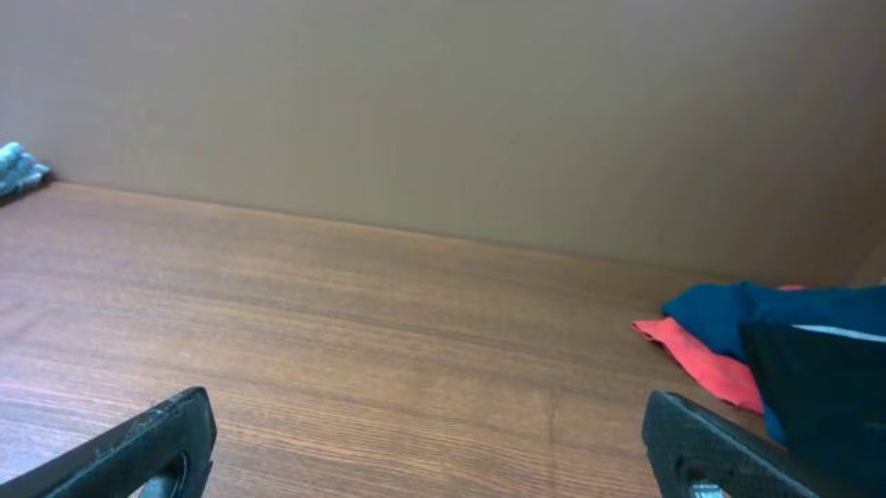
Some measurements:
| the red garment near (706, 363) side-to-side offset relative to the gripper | Right by 0.253 meters. |
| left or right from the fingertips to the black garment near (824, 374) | Right. |
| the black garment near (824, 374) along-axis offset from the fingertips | 0.213 meters. |
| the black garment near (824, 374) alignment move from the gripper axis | Right by 0.307 meters, down by 0.169 meters. |
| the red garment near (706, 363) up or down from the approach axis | Down. |
